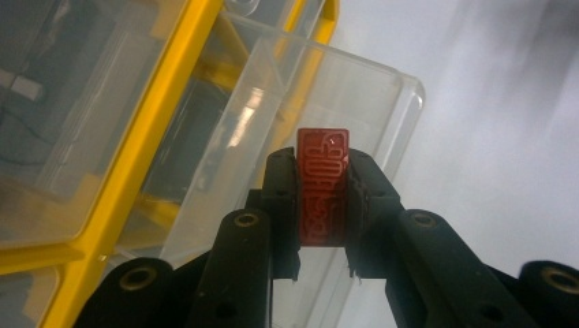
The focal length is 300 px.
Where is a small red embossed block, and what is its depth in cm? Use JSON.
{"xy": [322, 142], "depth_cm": 9.1}
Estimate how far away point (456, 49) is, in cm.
31.9
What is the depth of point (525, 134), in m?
0.295
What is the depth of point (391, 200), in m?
0.075
